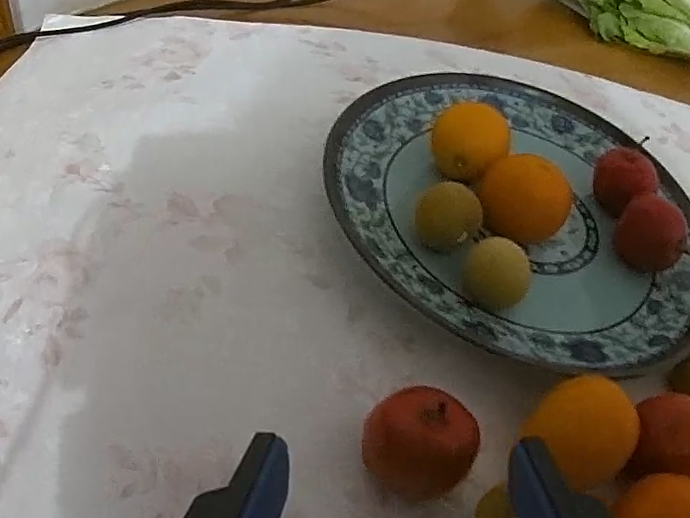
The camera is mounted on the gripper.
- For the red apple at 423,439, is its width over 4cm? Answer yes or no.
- no
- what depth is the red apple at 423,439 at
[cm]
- 12.4cm
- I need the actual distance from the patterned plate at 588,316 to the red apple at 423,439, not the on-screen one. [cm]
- 9.5cm
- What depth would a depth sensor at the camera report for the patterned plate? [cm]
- 18.6cm
